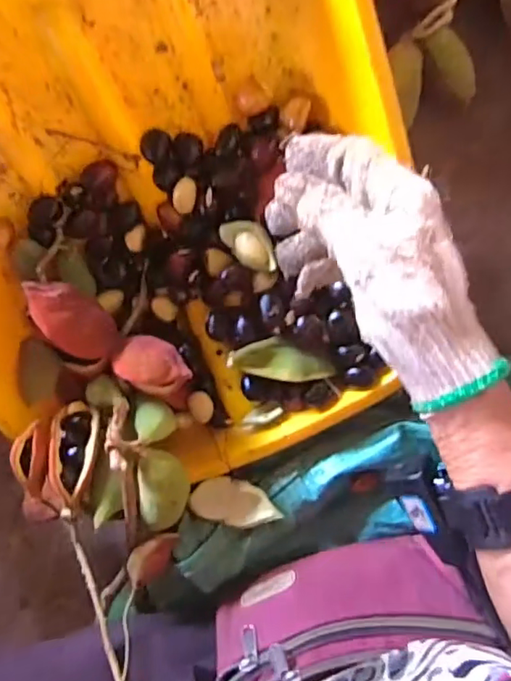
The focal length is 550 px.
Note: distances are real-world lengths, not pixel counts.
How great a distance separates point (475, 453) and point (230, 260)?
0.234 m

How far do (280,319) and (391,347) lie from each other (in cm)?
14.1

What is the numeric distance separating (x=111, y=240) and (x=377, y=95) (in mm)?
232

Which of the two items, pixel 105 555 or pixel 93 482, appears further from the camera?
pixel 105 555

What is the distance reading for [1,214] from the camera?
0.451m

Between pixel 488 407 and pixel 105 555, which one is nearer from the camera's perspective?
pixel 488 407

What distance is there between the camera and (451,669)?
0.293m

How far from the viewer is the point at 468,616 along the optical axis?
0.369 m

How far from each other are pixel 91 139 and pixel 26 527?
37.3 cm

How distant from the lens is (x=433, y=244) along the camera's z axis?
0.971 ft

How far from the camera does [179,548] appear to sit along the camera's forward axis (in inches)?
17.11

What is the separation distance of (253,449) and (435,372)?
19.3cm

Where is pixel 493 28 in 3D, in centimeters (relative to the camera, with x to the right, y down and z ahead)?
(19.8, -26.0, 47.8)

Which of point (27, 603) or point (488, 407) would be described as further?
point (27, 603)

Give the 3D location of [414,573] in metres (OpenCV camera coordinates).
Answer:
(0.117, 0.172, 0.402)

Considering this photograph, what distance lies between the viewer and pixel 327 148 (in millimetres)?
338

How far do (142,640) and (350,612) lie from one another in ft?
0.524

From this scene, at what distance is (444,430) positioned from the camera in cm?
31.2

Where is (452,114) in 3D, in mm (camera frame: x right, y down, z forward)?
(167, -191, 482)

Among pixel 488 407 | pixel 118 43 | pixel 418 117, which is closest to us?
pixel 488 407

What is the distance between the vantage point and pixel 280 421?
45.8 centimetres

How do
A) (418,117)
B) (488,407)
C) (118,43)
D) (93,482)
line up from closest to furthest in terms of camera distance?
(488,407) → (118,43) → (93,482) → (418,117)

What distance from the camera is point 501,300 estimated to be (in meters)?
0.511
